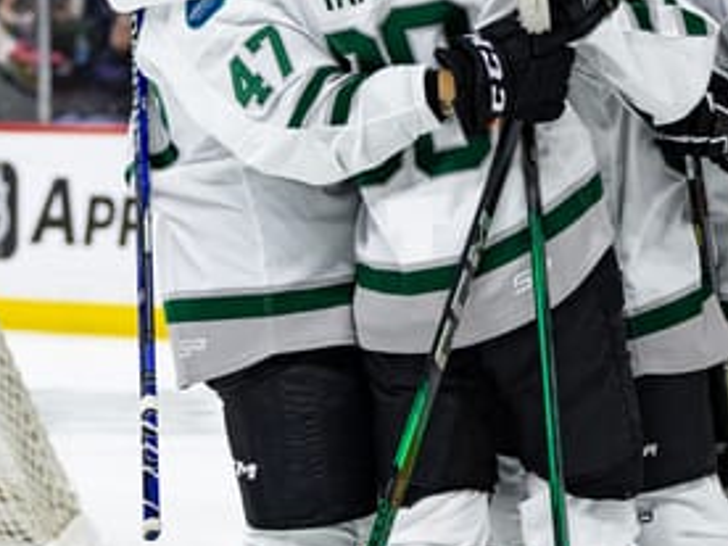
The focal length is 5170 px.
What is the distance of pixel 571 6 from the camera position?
17.8 feet

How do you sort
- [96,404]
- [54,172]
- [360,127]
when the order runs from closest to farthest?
[360,127]
[96,404]
[54,172]

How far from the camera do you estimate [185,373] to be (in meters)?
5.78

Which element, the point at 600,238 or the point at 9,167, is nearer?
the point at 600,238

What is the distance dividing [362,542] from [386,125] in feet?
2.41

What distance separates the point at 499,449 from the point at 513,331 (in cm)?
35

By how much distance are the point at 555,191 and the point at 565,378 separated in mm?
201

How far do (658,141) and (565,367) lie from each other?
45 cm

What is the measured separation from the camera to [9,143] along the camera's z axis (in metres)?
18.4

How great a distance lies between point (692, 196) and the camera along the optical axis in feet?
19.6

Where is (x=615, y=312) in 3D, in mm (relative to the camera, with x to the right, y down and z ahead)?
(274, 43, 5617)

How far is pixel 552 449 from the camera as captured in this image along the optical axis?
17.9 feet

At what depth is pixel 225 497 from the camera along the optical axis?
11.4 m

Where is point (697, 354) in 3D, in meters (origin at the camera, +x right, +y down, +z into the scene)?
(0.38, 0.09, 5.87)

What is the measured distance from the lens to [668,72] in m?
5.53

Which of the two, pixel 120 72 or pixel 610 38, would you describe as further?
pixel 120 72

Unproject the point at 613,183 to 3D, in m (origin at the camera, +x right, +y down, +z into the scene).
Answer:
(0.29, -0.10, 5.92)

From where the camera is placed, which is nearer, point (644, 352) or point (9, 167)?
point (644, 352)

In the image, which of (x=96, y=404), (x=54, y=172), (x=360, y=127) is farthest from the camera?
(x=54, y=172)

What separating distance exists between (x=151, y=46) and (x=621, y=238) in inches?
25.1

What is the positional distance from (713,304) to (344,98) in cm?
78

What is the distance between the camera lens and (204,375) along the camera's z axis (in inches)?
226

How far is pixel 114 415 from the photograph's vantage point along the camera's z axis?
14.2 m
